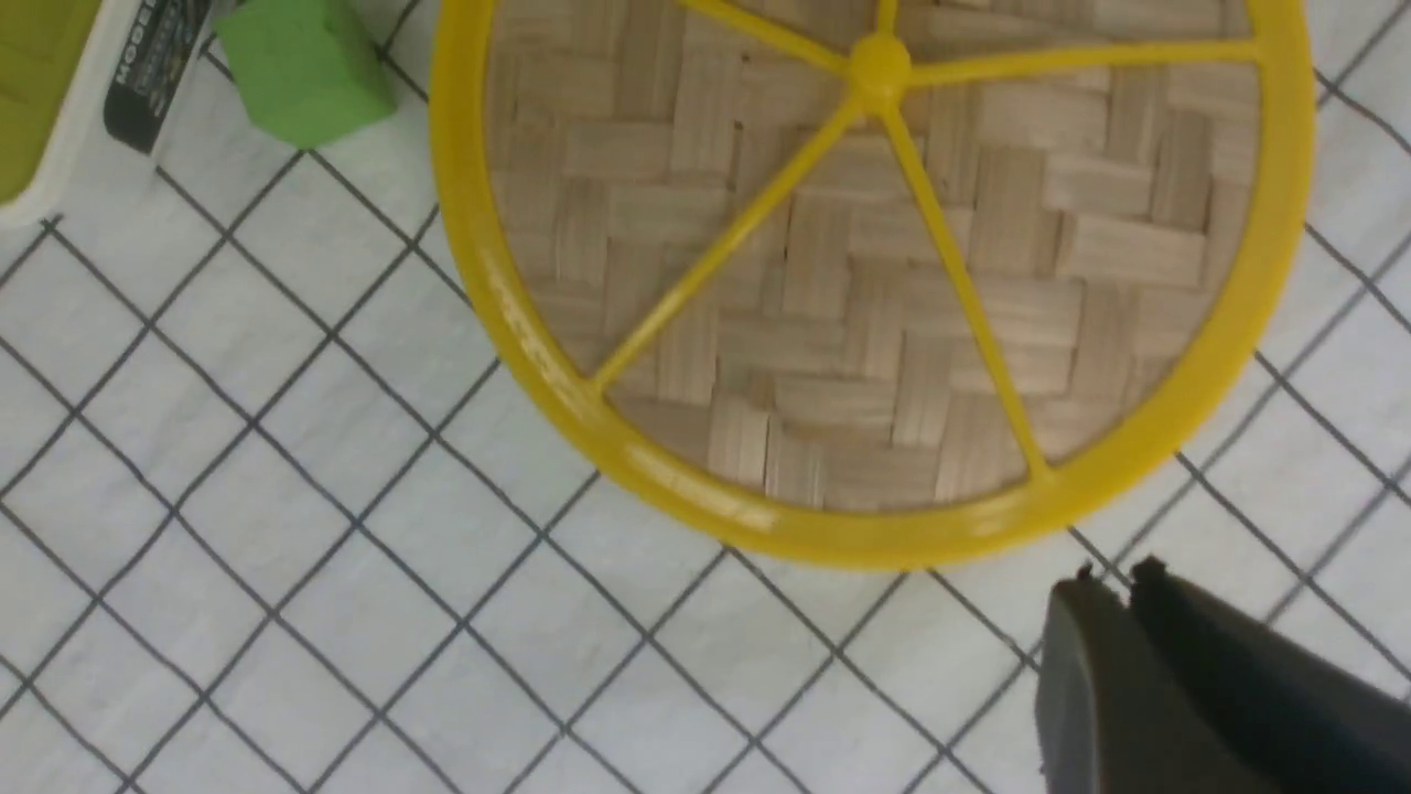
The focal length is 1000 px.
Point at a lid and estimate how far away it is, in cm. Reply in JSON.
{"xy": [872, 253], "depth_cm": 25.4}
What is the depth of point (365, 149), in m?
0.335
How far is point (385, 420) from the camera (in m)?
0.337
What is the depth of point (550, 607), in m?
0.336
